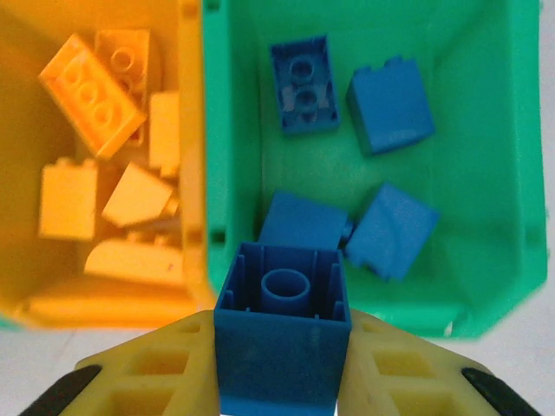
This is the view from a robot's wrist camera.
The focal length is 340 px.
Prompt: To get the blue lego brick at (296, 350) sliding away from the orange-yellow brick at (93, 101), which side of it do I hit, left or right, camera view? Format: JSON
Response: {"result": "left"}

Prompt: If sunlight bounced off a mirror at the blue lego brick at (296, 350) and landed on the orange-yellow brick at (93, 101), which way in the frame would the reflected light travel, right or left? Format: JSON
Response: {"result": "left"}

Prompt: With scissors working up from the picture's bottom, which of the orange-yellow brick at (93, 101) or the blue lego brick at (296, 350) do they reach first? Format: JSON
Response: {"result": "the blue lego brick"}

Prompt: If you slide a card upward over the picture from the bottom, which of the orange-yellow brick at (93, 101) or the blue lego brick at (296, 350) disappears sooner? Format: JSON
Response: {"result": "the blue lego brick"}

Prompt: In a depth visualization where nearer surfaces are drawn brighter, which would appear brighter, the blue lego brick at (296, 350) or the orange-yellow brick at (93, 101)? Format: JSON
Response: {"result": "the blue lego brick"}

